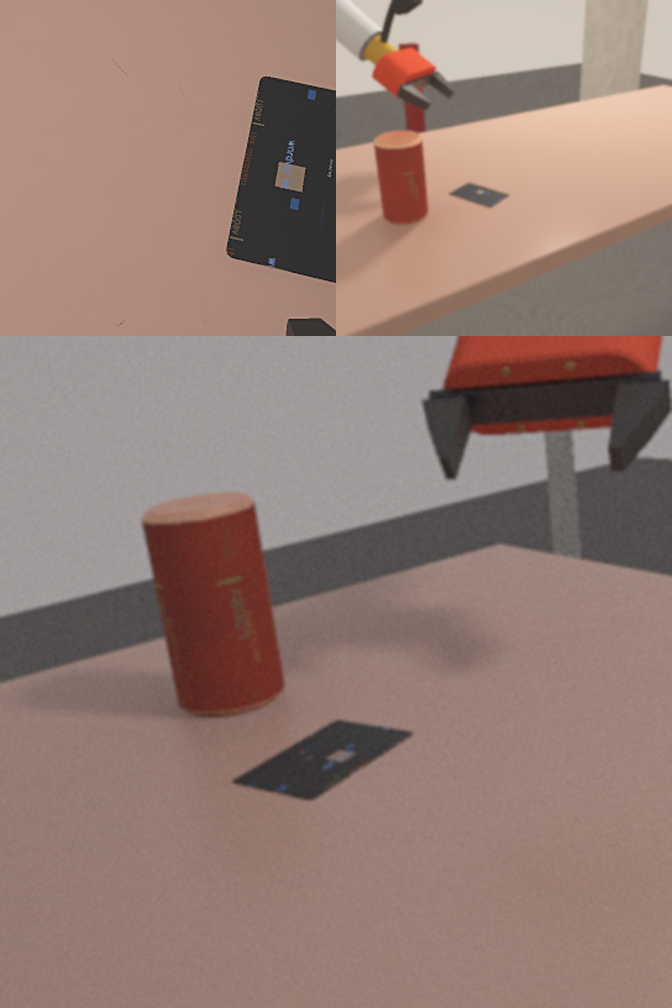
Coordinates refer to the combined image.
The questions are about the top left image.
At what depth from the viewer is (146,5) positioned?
0.35 m

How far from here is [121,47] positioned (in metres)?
0.34

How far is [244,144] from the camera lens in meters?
0.32

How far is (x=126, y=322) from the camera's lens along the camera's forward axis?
28.1cm

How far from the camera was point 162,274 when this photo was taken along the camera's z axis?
0.954 feet

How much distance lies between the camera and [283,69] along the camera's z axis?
340mm

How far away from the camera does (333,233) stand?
0.30 metres
